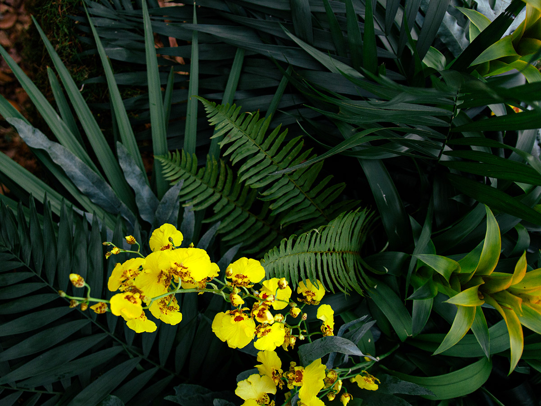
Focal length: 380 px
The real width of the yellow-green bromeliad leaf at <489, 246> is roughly 0.9 in.
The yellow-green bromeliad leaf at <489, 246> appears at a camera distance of 19.4 in.
